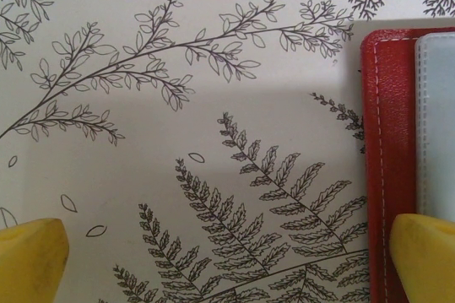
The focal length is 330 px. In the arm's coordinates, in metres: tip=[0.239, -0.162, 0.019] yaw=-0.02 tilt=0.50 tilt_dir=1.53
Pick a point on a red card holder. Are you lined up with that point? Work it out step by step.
Red card holder: at (387, 51)
Spot straight below the gripper: (229, 223)
Gap right in the image ≈ 0.047 m
Gap up in the image ≈ 0.051 m
Image right, in the arm's axes = (cos(yaw), sin(yaw)) = (cos(-0.02), sin(-0.02)) = (1.000, -0.020)
Image up, in the arm's axes = (-sin(yaw), cos(yaw)) = (0.020, 1.000)
Move = gap right × image right + gap up × image up = 0.047 × (1.000, -0.020) + 0.051 × (0.020, 1.000) = (0.048, 0.050) m
Target = tip + move = (0.239, -0.162) + (0.048, 0.050) = (0.287, -0.112) m
Distance to move = √(0.048² + 0.050²) = 0.069 m
Lined up (within 0.02 m)? 0.069 ≥ 0.02, so no
